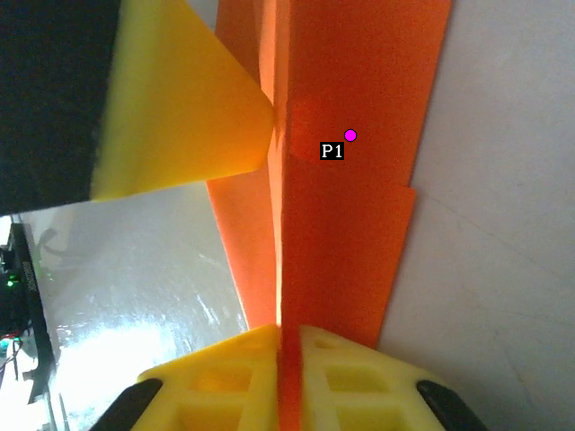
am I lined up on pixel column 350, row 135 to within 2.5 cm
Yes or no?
No

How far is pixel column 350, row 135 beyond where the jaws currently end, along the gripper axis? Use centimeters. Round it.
2 cm

